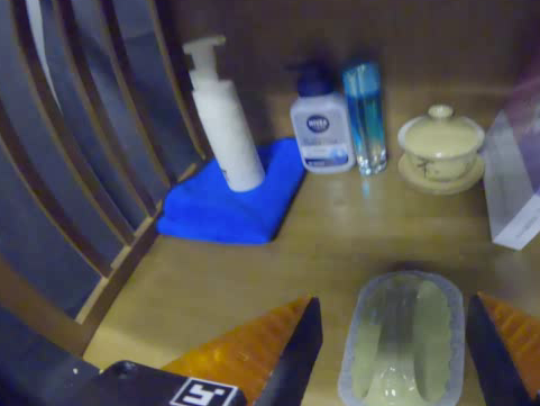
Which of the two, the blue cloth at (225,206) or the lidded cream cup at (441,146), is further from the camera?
The blue cloth.
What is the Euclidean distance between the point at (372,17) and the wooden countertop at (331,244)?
240 millimeters.
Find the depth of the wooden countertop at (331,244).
311 millimeters.
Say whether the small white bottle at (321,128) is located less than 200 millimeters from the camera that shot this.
No.
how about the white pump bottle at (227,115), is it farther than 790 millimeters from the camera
No.
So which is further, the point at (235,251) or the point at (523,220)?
The point at (235,251).
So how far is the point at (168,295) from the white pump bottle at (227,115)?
198 millimeters.
